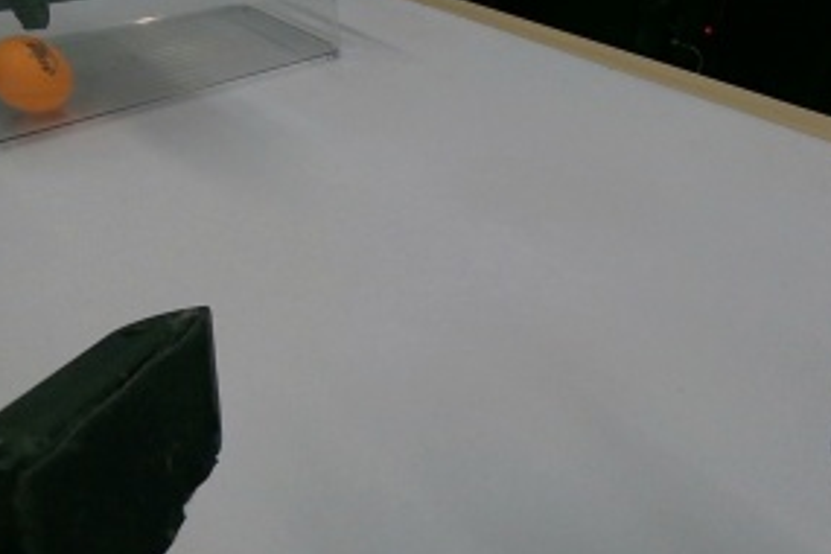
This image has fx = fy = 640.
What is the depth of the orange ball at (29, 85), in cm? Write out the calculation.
Actual span ≈ 4.1 cm
Opposite edges: (29, 36), (29, 112)
Span in pixels = 112 - 36 = 76 px
Depth = focal length × actual span / span in pixels = 640 × 4.1 / 76 = 34.5 cm
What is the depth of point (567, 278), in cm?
27.1
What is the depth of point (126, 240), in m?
0.28
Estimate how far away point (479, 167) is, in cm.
34.4
